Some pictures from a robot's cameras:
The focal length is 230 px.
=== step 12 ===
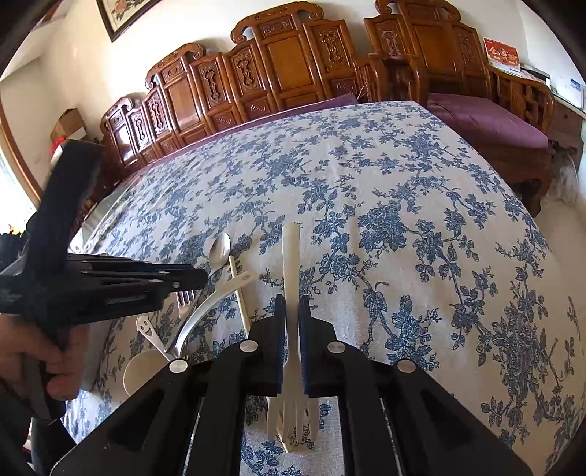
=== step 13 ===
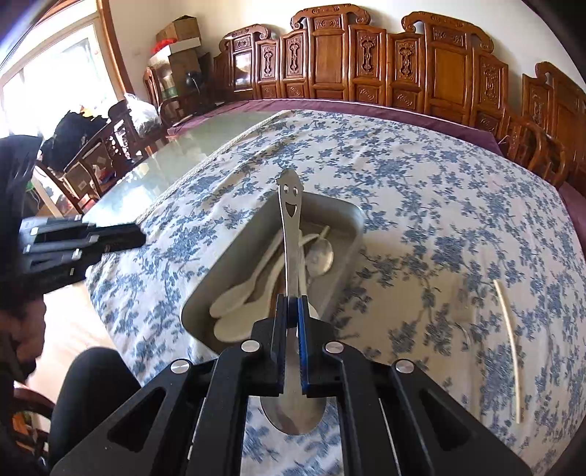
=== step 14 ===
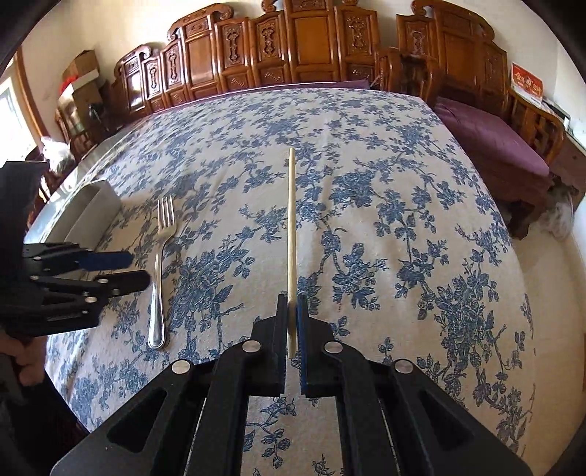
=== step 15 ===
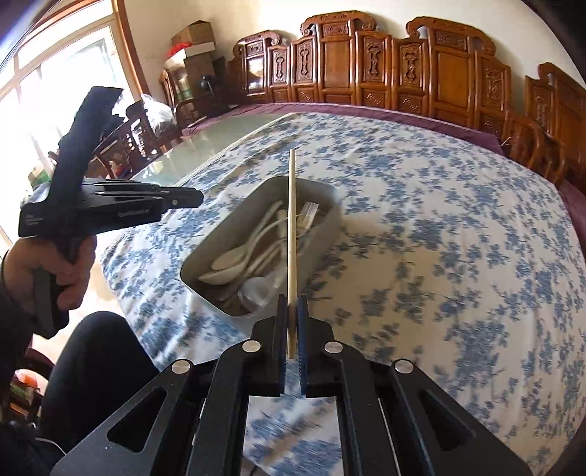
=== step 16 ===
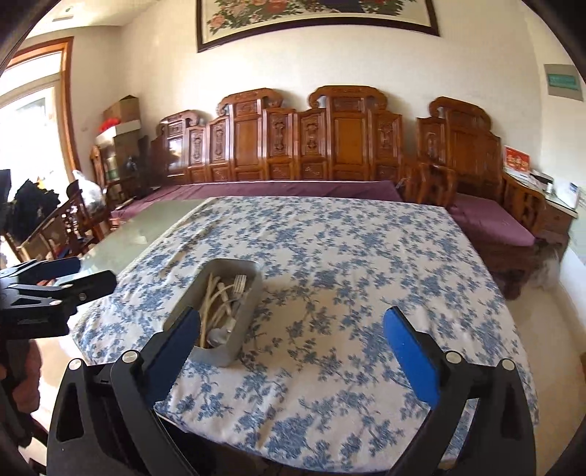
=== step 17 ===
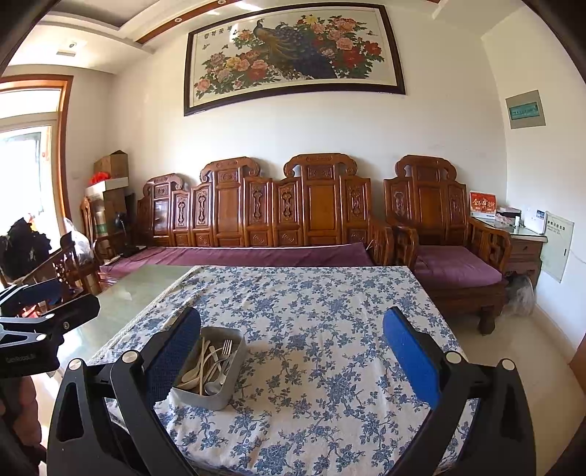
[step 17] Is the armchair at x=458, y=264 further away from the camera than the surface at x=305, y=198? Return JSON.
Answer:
{"value": false}
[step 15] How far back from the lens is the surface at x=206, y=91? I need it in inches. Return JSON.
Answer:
{"value_in": 57.4}
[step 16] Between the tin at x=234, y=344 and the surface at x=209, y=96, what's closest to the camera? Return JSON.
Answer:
{"value": "tin at x=234, y=344"}
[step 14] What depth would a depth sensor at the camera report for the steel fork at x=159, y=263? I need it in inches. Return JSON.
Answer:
{"value_in": 8.1}
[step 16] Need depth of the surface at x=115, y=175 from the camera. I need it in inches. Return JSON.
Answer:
{"value_in": 59.1}
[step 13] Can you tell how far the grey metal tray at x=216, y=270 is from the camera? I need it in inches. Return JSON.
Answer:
{"value_in": 9.0}
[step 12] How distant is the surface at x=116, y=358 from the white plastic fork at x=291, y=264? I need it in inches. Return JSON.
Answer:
{"value_in": 10.0}
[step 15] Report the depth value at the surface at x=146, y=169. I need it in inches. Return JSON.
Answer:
{"value_in": 27.5}
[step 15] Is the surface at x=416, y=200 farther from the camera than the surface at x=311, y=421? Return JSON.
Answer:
{"value": true}
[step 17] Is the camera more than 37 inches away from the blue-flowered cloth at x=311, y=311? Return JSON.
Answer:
{"value": false}
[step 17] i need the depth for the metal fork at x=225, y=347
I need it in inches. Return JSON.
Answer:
{"value_in": 19.5}
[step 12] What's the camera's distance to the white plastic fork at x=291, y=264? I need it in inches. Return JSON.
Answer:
{"value_in": 5.6}
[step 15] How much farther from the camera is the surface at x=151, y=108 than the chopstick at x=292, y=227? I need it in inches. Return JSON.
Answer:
{"value_in": 50.9}
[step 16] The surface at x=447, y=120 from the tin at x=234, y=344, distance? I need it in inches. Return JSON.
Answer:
{"value_in": 64.7}
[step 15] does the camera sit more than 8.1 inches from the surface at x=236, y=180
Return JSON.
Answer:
{"value": true}
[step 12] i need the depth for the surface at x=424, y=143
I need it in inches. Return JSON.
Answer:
{"value_in": 11.3}
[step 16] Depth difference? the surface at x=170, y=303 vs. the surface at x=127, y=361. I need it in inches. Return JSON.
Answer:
{"value_in": 14.3}
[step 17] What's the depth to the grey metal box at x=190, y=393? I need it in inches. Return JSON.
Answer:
{"value_in": 12.6}
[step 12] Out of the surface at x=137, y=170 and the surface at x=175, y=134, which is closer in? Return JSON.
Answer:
{"value": "surface at x=175, y=134"}
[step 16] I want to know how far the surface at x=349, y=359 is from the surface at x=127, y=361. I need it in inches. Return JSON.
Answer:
{"value_in": 12.2}
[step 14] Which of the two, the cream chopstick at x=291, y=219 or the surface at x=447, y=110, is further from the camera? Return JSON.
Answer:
{"value": "surface at x=447, y=110"}
